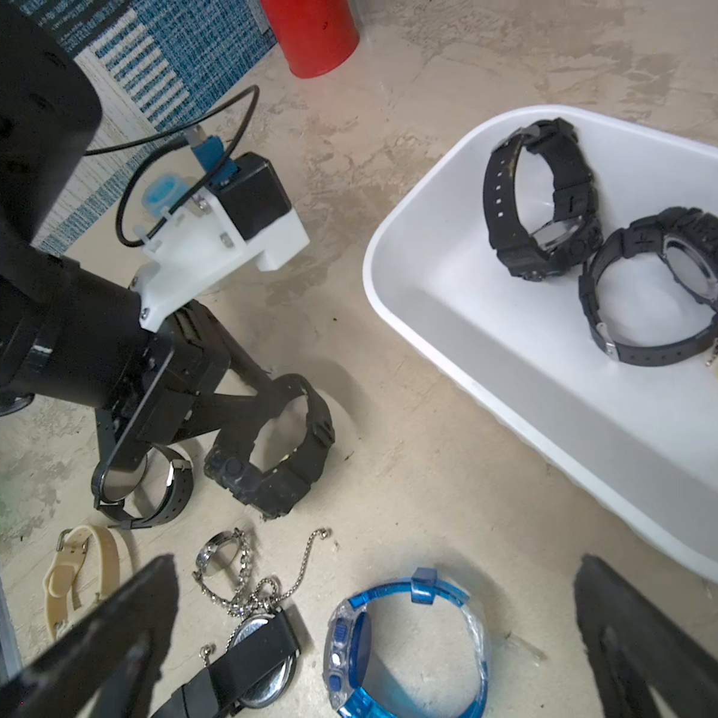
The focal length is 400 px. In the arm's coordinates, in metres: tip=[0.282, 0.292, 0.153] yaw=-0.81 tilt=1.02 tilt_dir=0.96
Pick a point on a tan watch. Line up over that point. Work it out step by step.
Tan watch: at (87, 537)
Going straight down, the gripper lands at: (454, 598)
Offset right in the image ≈ -0.270 m
Offset up in the image ≈ 0.035 m
Image right, in the arm's axes = (cos(yaw), sin(yaw)) = (cos(-0.81), sin(-0.81)) = (0.689, -0.724)
Image up, in the arm's axes = (-sin(yaw), cos(yaw)) = (0.724, 0.689)
Move = offset right * image right + offset up * image up = -0.270 * (0.689, -0.724) + 0.035 * (0.724, 0.689) = (-0.161, 0.220) m
New position = tip + move = (0.282, 0.292) + (-0.161, 0.220) = (0.121, 0.512) m
Distance to move = sqrt((-0.161)^2 + 0.220^2) = 0.273 m
Lined up before the move (within 0.02 m)? 0.273 >= 0.02, so no
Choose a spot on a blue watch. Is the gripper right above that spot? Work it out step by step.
Blue watch: at (350, 626)
Going straight down, the gripper lands at: (454, 598)
Offset right in the image ≈ -0.050 m
Offset up in the image ≈ -0.012 m
Image right, in the arm's axes = (cos(yaw), sin(yaw)) = (cos(-0.81), sin(-0.81)) = (0.689, -0.724)
Image up, in the arm's axes = (-sin(yaw), cos(yaw)) = (0.724, 0.689)
Move = offset right * image right + offset up * image up = -0.050 * (0.689, -0.724) + (-0.012) * (0.724, 0.689) = (-0.043, 0.028) m
New position = tip + move = (0.282, 0.292) + (-0.043, 0.028) = (0.239, 0.320) m
Distance to move = sqrt((-0.043)^2 + 0.028^2) = 0.051 m
Lined up (within 0.02 m)? 0.051 >= 0.02, so no
